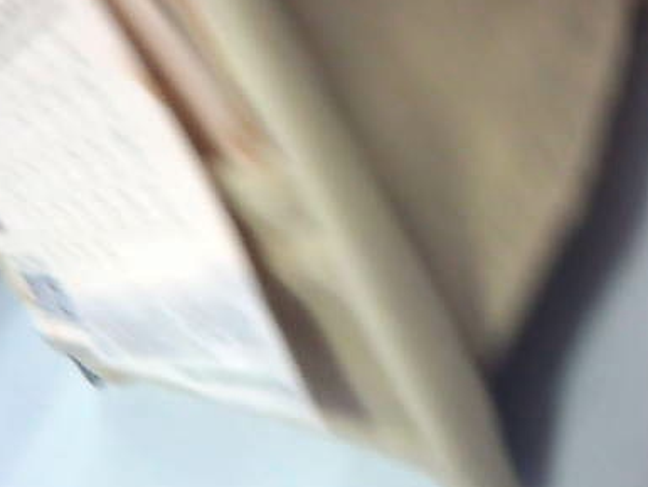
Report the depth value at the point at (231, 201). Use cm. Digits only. 12.1
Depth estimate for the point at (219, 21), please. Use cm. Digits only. 10.1
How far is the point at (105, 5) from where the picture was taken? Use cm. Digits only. 11.3
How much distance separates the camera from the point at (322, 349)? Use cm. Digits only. 12.9
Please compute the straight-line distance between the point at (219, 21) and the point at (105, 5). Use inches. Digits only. 0.9
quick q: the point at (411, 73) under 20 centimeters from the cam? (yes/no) Yes.
